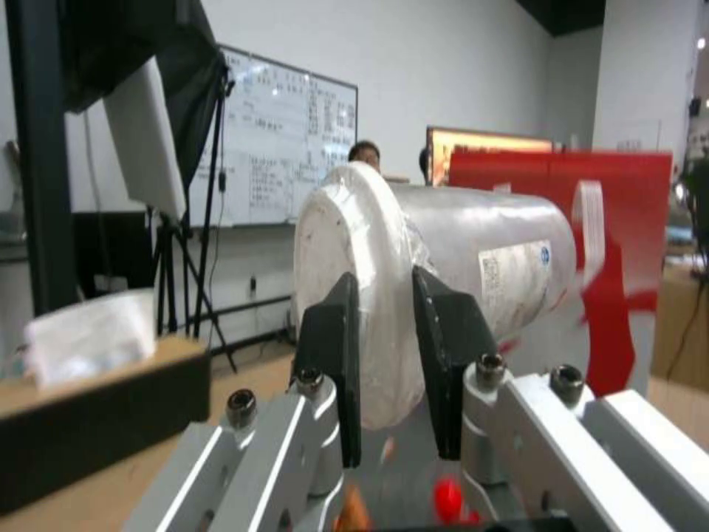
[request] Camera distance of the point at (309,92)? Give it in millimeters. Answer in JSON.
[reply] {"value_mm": 2800}
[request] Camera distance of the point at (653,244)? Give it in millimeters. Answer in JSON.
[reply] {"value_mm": 468}
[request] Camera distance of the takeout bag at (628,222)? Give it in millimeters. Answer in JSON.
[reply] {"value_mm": 473}
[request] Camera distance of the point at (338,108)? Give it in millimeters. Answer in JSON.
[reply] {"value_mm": 3004}
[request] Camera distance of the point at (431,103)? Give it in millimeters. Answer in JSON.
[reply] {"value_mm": 3850}
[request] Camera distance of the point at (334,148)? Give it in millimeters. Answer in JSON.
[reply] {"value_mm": 3021}
